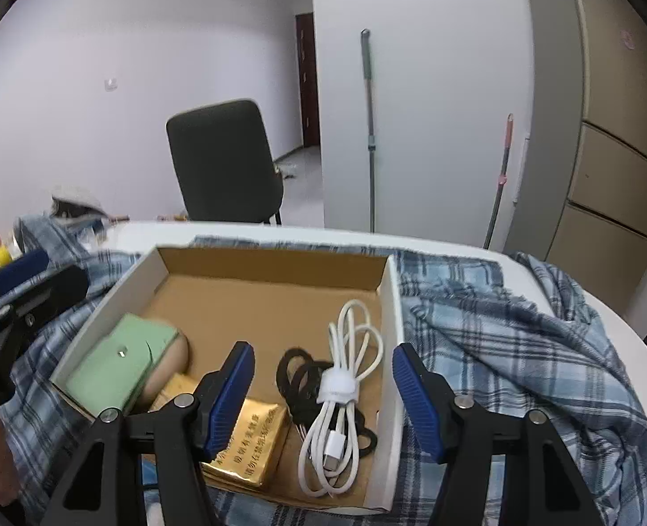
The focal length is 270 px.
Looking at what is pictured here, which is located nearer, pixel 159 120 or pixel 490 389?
pixel 490 389

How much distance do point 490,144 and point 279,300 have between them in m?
1.18

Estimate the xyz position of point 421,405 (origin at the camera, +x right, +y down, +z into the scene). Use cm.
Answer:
(3.2, 4.6, 7.6)

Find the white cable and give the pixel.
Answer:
(344, 393)

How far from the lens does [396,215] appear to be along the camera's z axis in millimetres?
1299

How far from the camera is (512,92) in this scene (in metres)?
0.76

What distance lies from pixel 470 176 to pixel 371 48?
71.0 centimetres

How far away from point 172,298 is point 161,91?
6.743 ft

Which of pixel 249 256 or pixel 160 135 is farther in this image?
pixel 160 135

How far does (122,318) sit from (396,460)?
0.780 feet

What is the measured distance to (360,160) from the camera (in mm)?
1203

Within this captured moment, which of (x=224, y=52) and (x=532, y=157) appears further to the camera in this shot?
(x=224, y=52)

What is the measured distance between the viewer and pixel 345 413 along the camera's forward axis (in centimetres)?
13.7

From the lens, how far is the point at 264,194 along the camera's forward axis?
108.1cm

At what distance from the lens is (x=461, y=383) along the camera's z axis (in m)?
0.17

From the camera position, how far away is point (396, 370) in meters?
0.11

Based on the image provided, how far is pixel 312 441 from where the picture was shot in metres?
0.12

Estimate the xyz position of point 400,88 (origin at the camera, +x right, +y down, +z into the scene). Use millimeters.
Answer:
(326, -740, 954)
